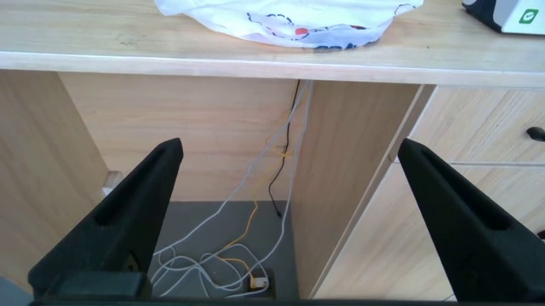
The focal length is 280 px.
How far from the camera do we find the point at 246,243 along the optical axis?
112.0 centimetres

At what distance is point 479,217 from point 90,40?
13.92 inches

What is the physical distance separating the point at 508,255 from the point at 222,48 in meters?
0.292

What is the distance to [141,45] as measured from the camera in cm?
29.2

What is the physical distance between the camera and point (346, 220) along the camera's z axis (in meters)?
0.566

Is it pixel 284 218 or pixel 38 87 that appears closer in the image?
pixel 38 87

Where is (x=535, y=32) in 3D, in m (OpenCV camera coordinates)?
(0.329, -0.155, 0.343)

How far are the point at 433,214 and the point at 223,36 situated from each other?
0.292m

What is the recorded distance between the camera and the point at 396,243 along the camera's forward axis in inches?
22.69

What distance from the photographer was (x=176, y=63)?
284 mm

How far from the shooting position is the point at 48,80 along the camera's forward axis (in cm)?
74.6

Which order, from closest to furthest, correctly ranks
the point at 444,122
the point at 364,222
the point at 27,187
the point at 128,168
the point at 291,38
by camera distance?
the point at 291,38
the point at 444,122
the point at 364,222
the point at 27,187
the point at 128,168

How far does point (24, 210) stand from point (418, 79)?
877mm

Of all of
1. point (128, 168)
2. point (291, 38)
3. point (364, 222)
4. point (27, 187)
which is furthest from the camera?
point (128, 168)

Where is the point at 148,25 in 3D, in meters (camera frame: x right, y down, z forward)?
(-0.141, -0.152, 0.321)

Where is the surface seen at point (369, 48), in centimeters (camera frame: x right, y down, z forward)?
(11.2, -12.3, 31.4)

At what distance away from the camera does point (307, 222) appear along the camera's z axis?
0.898m

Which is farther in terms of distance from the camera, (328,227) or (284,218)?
(284,218)

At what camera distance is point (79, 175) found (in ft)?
2.901

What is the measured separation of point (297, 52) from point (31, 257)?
0.863 m

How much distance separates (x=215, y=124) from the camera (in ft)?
3.064

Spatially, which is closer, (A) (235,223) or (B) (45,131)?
(B) (45,131)

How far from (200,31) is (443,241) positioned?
31.6cm
